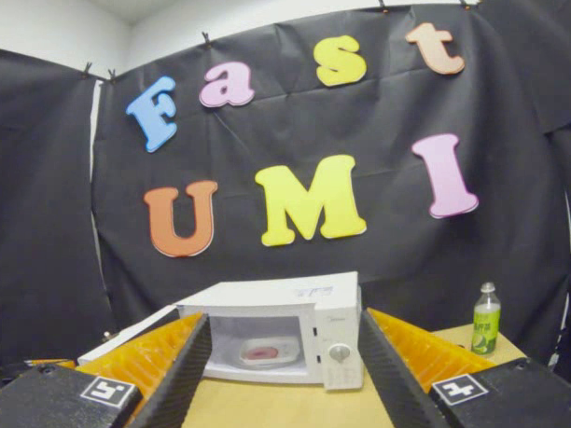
Depth-wise, of pixel (207, 168) and the white microwave located at (317, 295), the nearer is the white microwave located at (317, 295).
In this image, pixel (512, 227) is behind the plate located at (263, 352) by roughly 10.8 centimeters.
In this photo, of pixel (452, 227) and the bottle located at (486, 318), the one closer to the camera is the bottle located at (486, 318).
The vector from the white microwave located at (317, 295) to the bottle located at (486, 318) has a length of 39.0 centimeters.
The camera sees pixel (126, 252) at a depth of 104.0 centimeters.
Pixel (160, 272) appears at a camera distance of 105.3 centimeters.
